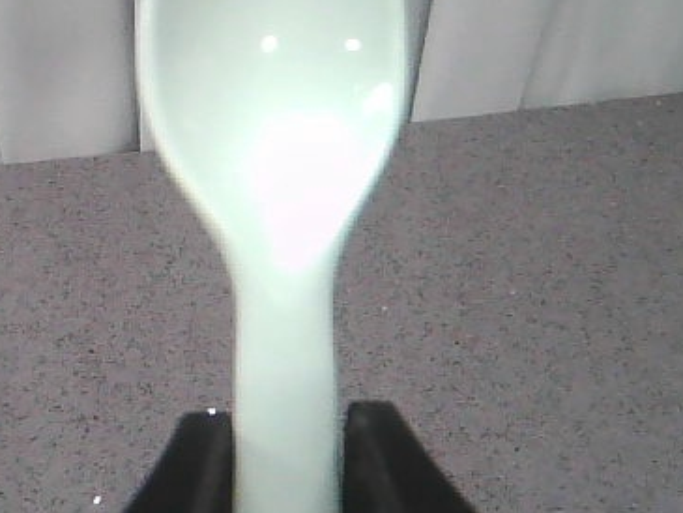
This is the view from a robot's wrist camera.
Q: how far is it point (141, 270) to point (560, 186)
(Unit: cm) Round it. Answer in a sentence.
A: They're about 33 centimetres apart.
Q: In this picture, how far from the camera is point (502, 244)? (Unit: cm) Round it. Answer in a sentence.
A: The camera is 68 centimetres from point (502, 244).
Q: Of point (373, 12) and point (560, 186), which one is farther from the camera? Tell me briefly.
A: Probably point (560, 186).
